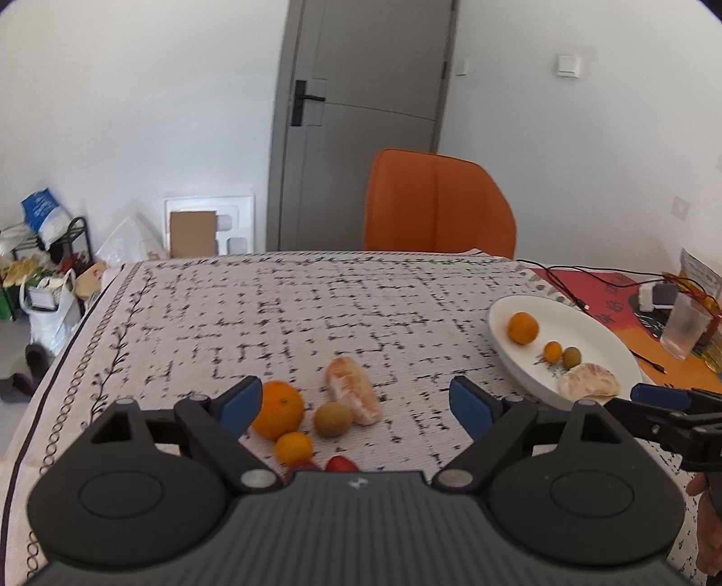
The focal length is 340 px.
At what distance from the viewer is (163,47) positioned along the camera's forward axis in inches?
40.27

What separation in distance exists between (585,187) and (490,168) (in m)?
0.523

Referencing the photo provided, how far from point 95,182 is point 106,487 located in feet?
6.071

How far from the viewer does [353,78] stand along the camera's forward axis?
1.383 meters

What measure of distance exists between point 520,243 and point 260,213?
122.6 cm

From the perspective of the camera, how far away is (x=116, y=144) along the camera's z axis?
1183mm

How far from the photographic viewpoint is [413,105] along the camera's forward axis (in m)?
1.537

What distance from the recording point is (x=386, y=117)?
1.539 meters

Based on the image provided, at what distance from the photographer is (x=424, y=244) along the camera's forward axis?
0.844 m

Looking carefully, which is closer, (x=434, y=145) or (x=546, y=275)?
(x=546, y=275)

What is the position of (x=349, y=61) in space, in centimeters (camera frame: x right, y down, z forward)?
(-4.5, -116.5, 133.2)

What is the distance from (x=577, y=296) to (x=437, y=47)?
1598mm

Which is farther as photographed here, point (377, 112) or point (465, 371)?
point (377, 112)

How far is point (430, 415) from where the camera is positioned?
263 mm

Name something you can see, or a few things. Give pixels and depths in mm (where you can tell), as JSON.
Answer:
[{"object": "orange chair", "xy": [438, 208], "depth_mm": 857}, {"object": "strawberry", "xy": [342, 463], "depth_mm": 192}, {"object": "plastic cup", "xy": [686, 327]}, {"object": "small orange fruit", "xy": [293, 447], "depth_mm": 198}, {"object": "peeled pomelo segment", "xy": [353, 396], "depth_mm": 247}, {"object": "brownish-green fruit", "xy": [333, 418], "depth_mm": 227}]

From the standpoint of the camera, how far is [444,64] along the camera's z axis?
144.9 cm

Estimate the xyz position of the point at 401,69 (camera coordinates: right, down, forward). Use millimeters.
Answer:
(221, -1189, 1414)

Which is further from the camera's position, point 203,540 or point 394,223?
point 394,223
